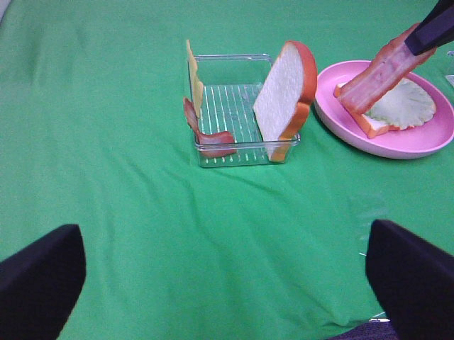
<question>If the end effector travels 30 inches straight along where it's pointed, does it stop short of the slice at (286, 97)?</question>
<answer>no</answer>
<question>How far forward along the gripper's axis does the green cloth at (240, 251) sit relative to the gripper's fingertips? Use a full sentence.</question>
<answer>Measured along the approach axis, the fingertips are short of the green cloth at (240, 251) by 22.3 centimeters.</answer>
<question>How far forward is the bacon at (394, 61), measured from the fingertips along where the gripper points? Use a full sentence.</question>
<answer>The fingertips would come level with the bacon at (394, 61) after a forward move of 34.0 centimeters.</answer>
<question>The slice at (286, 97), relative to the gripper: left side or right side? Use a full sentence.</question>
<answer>Relative to the end effector, the slice at (286, 97) falls on the right.</answer>
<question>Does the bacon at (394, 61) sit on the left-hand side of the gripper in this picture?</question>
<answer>no</answer>
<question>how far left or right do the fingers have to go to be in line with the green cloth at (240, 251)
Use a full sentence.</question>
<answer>The off-center distance of the green cloth at (240, 251) from the gripper centerline is 1.9 centimeters right.</answer>
